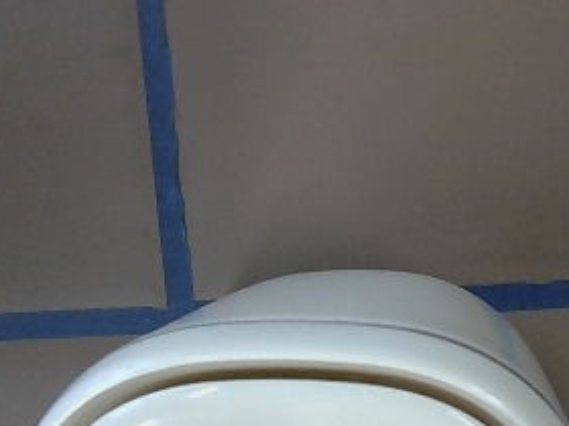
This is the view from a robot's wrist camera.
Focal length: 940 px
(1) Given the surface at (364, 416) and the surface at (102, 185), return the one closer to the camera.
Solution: The surface at (364, 416).
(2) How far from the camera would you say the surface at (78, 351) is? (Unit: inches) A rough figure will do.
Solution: 13 inches.
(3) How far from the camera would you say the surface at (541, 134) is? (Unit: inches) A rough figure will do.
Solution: 12 inches.
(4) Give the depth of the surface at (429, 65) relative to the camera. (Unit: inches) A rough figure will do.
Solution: 12 inches.
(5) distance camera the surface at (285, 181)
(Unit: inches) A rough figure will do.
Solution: 13 inches.
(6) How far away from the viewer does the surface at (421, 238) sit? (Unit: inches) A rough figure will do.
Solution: 12 inches.
